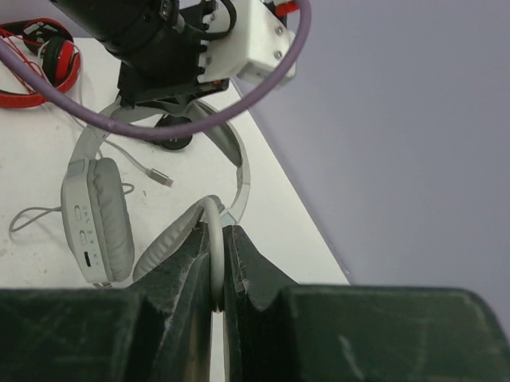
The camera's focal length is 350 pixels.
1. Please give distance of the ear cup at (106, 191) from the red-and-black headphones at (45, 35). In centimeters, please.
Straight line: 48.3 cm.
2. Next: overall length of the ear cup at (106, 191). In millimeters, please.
Looks like 110 mm.
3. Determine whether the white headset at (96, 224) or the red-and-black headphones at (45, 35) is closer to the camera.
The nearer one is the white headset.
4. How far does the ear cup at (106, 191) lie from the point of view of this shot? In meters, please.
0.308 m from the camera.
